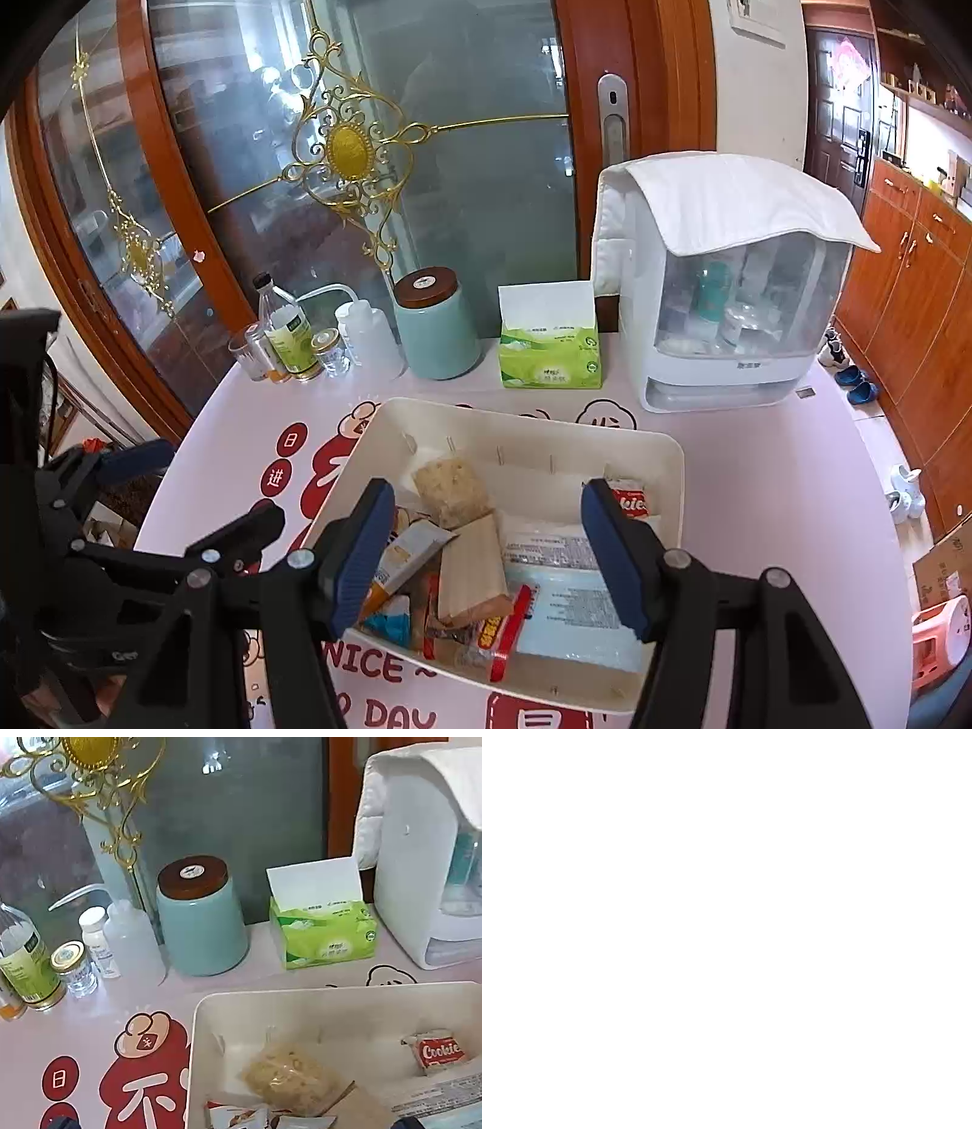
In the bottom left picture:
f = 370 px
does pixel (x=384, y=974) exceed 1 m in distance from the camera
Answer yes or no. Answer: no
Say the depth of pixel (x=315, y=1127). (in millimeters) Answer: 264 mm
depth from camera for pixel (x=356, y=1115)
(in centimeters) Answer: 26.4 cm
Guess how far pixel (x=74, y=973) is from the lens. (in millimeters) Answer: 450 mm
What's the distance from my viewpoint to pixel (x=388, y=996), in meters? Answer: 0.342 m
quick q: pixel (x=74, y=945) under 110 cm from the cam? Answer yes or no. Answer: yes
